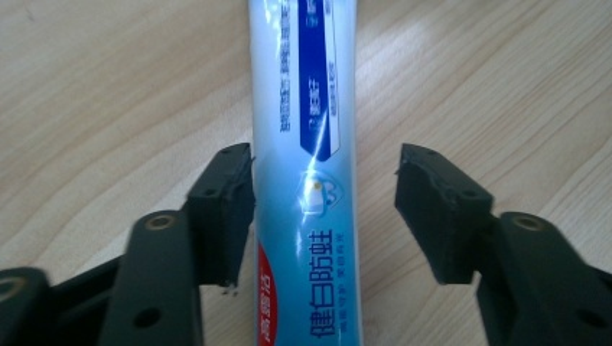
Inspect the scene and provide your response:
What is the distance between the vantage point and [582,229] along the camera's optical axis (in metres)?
0.142

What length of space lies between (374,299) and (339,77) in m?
0.093

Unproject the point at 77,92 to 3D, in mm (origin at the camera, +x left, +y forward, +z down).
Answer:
(106, 144, -37)

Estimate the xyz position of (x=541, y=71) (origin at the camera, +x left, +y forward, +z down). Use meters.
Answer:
(-0.118, 0.156, -0.051)

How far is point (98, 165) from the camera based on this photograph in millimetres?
139

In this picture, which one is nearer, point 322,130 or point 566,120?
point 322,130

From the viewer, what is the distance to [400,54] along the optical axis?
0.154m

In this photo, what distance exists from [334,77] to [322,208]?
0.052 metres

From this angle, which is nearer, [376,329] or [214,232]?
[214,232]

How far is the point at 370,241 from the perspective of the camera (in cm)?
13.8

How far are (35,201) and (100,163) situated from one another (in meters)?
0.031

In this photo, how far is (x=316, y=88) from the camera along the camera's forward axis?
0.388ft

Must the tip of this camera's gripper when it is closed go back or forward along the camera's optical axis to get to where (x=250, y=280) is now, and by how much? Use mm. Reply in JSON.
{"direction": "forward", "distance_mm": 23}

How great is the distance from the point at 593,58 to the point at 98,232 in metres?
0.251

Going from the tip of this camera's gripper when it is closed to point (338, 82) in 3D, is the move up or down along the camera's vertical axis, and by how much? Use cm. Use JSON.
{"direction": "up", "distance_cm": 3.7}

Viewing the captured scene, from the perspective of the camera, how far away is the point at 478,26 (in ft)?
0.520

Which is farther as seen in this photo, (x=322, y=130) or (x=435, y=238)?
(x=322, y=130)

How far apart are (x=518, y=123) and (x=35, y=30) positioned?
9.30 inches

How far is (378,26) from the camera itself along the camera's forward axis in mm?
156

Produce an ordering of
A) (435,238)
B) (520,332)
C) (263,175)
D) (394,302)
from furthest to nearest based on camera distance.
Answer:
(394,302) → (263,175) → (435,238) → (520,332)

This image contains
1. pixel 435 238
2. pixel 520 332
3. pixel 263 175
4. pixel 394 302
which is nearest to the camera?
pixel 520 332

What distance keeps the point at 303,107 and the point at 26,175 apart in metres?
0.127

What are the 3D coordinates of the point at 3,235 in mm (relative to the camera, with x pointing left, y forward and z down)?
(129, 132, 27)

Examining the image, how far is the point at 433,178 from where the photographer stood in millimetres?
85

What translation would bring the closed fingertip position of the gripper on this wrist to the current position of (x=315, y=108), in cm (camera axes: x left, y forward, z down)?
(0.6, 0.4, -2.6)

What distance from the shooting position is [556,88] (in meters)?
0.154

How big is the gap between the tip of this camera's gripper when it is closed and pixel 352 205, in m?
0.012
